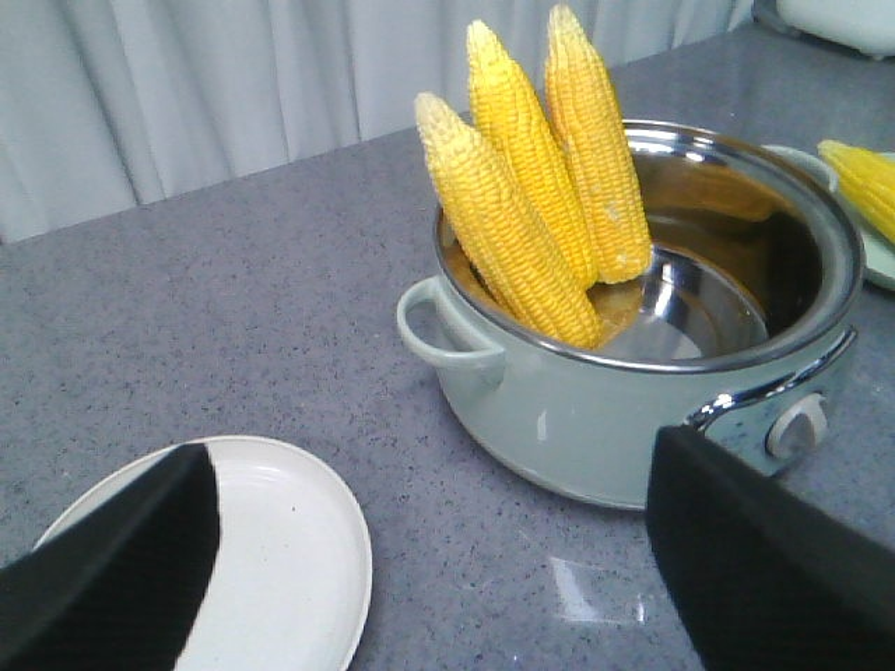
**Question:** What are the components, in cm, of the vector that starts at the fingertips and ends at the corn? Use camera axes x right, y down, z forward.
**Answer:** [9.4, -15.0, 31.9]

